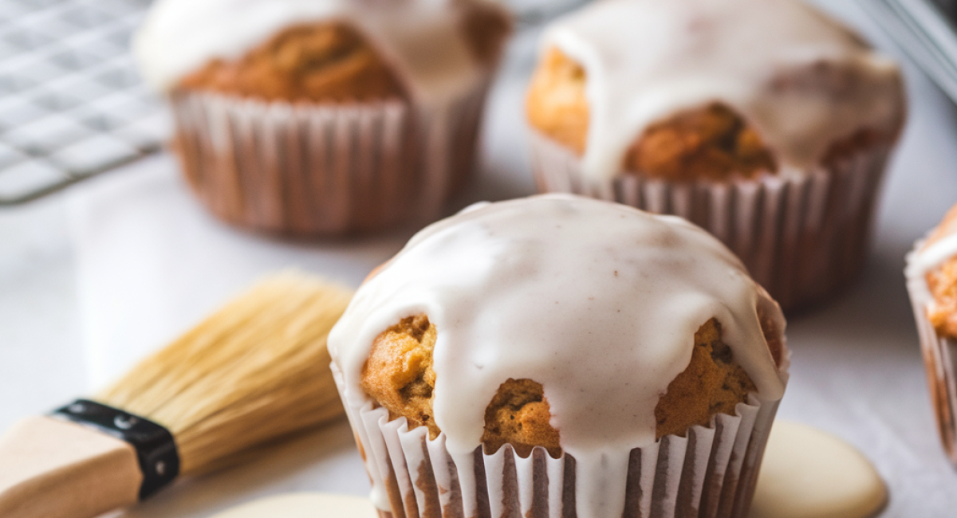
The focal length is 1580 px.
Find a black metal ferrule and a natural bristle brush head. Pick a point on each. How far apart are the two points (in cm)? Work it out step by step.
Black metal ferrule: pixel (133, 434), depth ≈ 26.6 cm
Natural bristle brush head: pixel (242, 372), depth ≈ 28.3 cm
Gap across the image ≈ 1.8 cm
Depth gap = 28.3 - 26.6 = 1.7 cm
Total distance = √(gap across the image² + depth gap²) = √(1.8² + 1.7²) = 2.5 cm
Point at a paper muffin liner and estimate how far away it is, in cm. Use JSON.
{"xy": [755, 214], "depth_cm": 31.2}
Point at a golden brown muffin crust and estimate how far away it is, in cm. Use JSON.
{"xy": [527, 399], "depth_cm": 23.4}
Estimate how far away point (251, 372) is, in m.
0.28
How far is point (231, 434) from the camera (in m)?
0.28
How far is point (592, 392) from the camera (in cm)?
23.0
